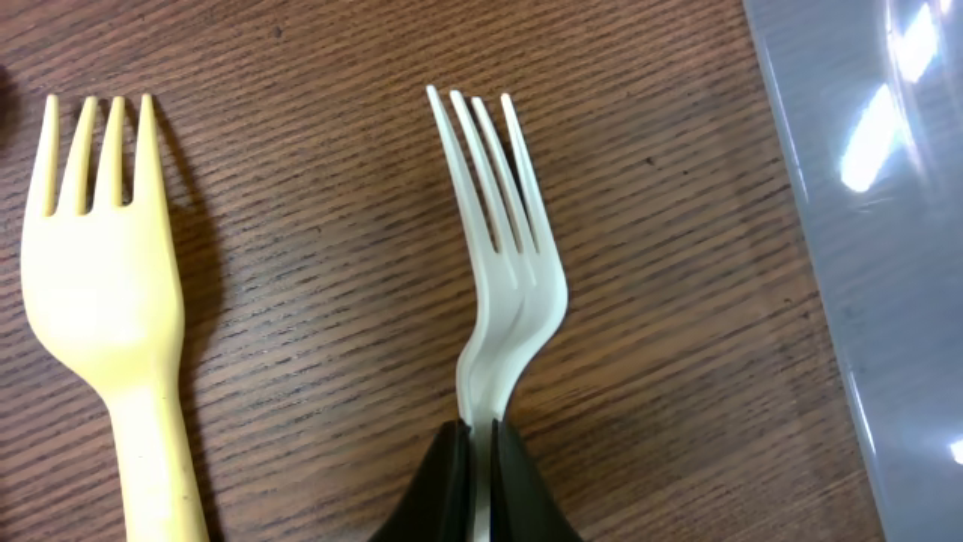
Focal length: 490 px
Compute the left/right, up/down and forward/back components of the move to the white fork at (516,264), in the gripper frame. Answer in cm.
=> It's 0.8 centimetres right, 3.0 centimetres up and 1.9 centimetres forward.
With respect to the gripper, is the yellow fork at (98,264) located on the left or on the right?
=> Left, judging by the image.
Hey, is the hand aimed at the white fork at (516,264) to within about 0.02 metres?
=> no
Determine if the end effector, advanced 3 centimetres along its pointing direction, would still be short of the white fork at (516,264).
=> no
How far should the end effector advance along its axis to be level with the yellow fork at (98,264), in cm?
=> I'd say 0.5 centimetres.
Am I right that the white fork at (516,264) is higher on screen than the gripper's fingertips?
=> Yes.
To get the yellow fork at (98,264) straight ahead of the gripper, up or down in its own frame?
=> You'd move up.
